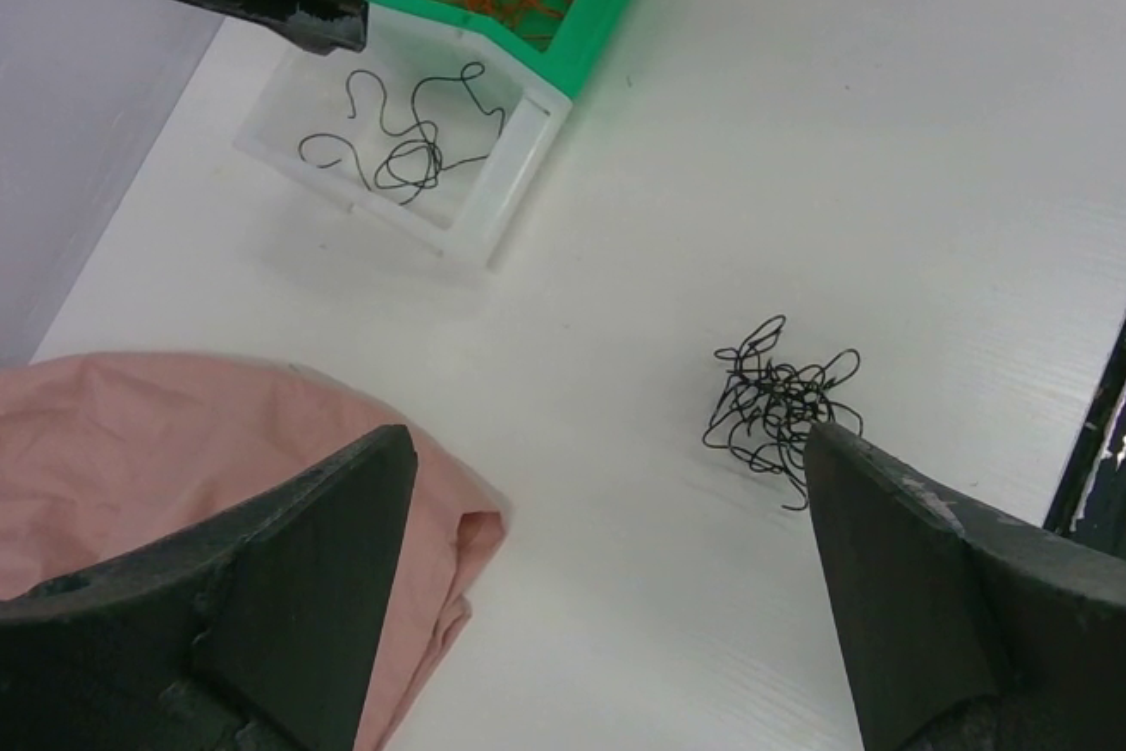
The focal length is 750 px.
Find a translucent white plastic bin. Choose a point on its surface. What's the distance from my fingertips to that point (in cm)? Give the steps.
Where the fingertips would meet: pixel (607, 438), depth ≈ 14.9 cm
Translucent white plastic bin: pixel (470, 138), depth ≈ 50.6 cm
Ahead = object depth - fingertip depth = 50.6 - 14.9 = 35.7 cm
Right of the fingertips ≈ -9.9 cm
Down from the fingertips ≈ -16.0 cm
Straight-line distance = √(ahead² + right² + down²) = √(35.7² + (-9.9)² + (-16.0)²) = 40.4 cm
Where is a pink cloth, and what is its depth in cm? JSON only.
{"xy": [71, 456], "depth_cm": 53.5}
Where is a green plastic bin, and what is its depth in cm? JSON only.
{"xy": [561, 61], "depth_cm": 45.0}
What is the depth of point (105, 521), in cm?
51.3
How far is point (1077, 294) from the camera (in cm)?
36.1
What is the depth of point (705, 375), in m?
0.41
